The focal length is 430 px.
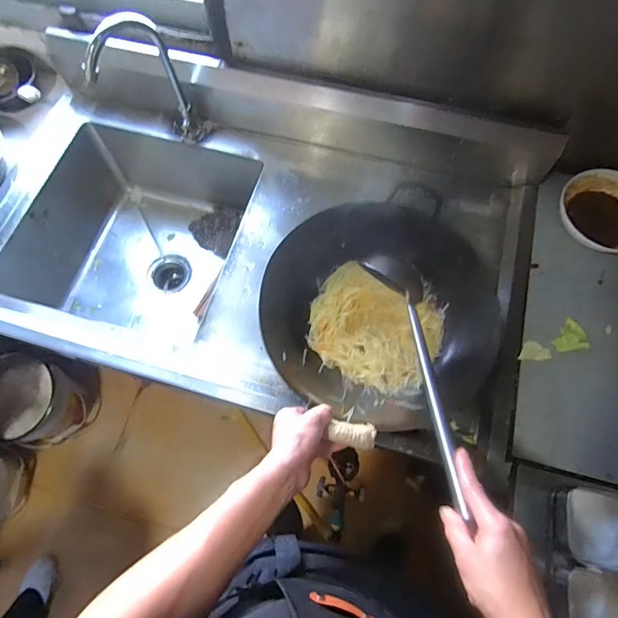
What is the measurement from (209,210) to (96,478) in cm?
114.4

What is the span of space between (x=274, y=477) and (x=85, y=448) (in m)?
1.432

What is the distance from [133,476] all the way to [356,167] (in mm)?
1424

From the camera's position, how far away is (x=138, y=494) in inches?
65.16

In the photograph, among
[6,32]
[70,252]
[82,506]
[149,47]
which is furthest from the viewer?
[82,506]

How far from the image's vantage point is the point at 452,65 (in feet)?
3.008

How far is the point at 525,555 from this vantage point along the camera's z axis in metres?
0.410

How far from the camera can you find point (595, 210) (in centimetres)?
87.7

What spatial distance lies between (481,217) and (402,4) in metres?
0.418

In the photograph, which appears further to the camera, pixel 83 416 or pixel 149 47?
pixel 83 416

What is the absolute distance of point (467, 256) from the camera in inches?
29.96

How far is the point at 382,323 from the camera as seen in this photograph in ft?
2.631

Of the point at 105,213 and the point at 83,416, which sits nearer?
the point at 105,213

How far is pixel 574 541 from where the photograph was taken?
639mm

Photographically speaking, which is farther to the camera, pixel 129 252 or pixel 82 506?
pixel 82 506

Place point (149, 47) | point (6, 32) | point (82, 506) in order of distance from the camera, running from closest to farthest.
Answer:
point (149, 47), point (6, 32), point (82, 506)

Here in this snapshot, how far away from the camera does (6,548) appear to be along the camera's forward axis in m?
1.477

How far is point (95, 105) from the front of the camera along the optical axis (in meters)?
1.041

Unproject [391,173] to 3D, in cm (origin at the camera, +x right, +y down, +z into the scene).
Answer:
(18.7, -30.6, 96.2)

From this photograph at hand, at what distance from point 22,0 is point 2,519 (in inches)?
61.90

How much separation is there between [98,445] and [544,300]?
1.588 meters

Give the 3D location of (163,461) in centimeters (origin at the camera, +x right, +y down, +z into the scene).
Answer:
(-57.4, 60.1, 168.8)

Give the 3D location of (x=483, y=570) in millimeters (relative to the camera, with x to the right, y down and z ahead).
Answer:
(165, 247, 403)
